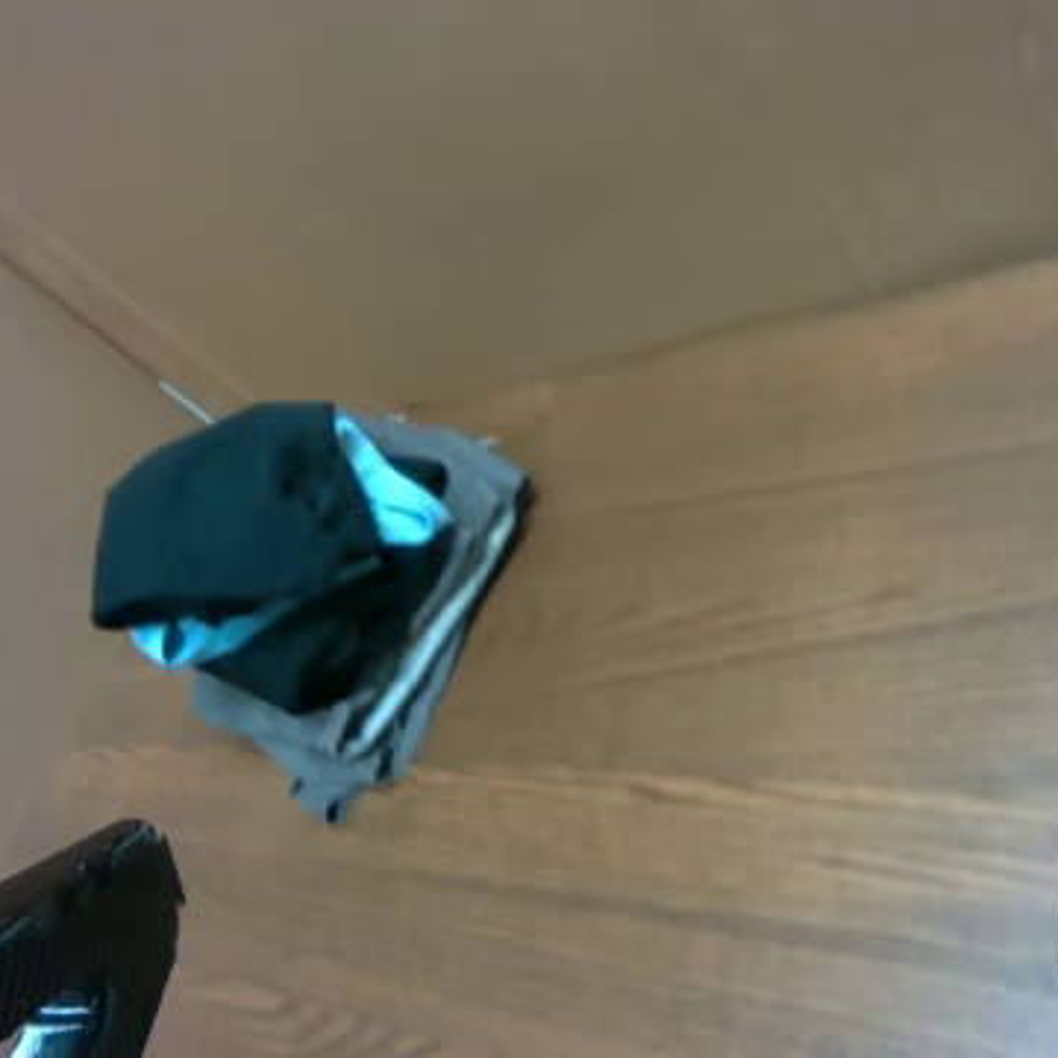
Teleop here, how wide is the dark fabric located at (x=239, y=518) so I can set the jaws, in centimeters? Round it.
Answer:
~18 centimeters
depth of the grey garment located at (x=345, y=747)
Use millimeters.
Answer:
~671 millimeters
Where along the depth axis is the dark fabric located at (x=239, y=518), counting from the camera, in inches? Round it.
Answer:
~26 inches
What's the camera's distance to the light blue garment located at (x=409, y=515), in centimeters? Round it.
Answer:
~69 centimeters
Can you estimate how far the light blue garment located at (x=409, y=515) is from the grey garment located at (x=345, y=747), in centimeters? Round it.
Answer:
~17 centimeters
